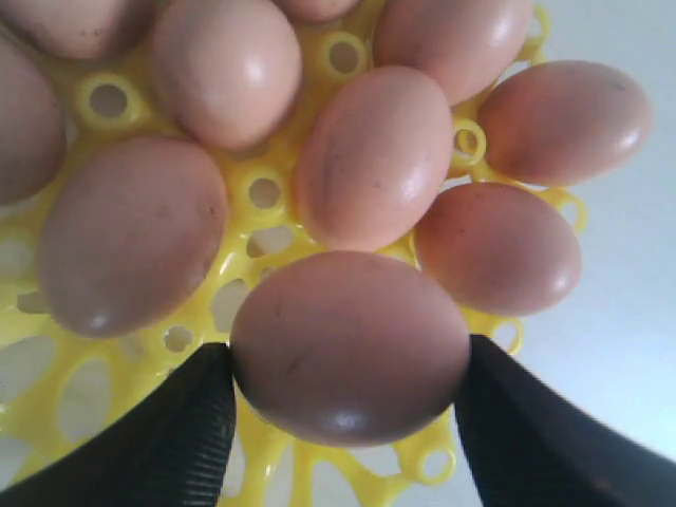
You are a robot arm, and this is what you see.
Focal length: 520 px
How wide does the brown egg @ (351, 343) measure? 5.0 cm.
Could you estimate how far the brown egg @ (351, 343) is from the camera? 10.1 cm.
